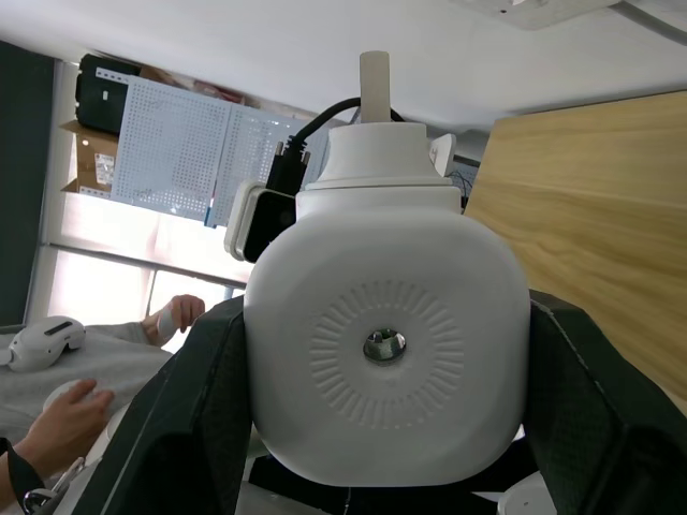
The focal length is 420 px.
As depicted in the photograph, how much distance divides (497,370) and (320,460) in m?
0.039

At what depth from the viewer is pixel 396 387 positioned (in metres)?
0.083

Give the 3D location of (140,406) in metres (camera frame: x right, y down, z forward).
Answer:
(-0.030, 0.022, 0.062)

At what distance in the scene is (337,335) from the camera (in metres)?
0.080

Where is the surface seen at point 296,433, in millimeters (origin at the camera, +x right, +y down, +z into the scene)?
(-9, 35, 83)

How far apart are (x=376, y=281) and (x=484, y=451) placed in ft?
0.132

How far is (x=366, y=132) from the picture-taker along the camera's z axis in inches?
3.40

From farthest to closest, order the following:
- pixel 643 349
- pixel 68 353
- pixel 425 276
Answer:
pixel 68 353
pixel 643 349
pixel 425 276

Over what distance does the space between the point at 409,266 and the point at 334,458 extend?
41mm

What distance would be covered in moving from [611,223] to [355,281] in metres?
0.419

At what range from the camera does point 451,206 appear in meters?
0.084

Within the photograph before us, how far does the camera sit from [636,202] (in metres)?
0.385

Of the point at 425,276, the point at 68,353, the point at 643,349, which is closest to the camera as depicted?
the point at 425,276

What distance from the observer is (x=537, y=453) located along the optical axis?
0.262 ft

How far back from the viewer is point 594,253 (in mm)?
418

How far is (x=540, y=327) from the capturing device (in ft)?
0.262

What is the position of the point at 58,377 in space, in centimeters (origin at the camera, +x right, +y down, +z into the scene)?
(-54.5, 22.8, 79.4)

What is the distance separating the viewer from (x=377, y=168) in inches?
3.39

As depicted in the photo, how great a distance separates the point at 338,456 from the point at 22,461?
0.640 m

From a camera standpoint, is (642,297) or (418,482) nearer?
(418,482)

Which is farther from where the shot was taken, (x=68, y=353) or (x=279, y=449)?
(x=68, y=353)

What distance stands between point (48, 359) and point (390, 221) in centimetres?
95.7
